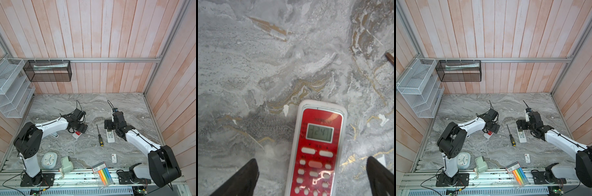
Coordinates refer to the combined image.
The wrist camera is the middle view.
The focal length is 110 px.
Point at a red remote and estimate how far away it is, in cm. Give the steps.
Position in the image: (317, 153)
Edges: (292, 146), (341, 154)
Apparent span = sqrt((341 - 292)^2 + (154 - 146)^2) = 50 px
Physical span: about 5.3 cm
Distance = focal length * physical span / apparent span = 110 * 5.3 / 50 = 11.7 cm
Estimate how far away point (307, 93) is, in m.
0.133
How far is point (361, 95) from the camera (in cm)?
13.4
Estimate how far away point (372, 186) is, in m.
0.085
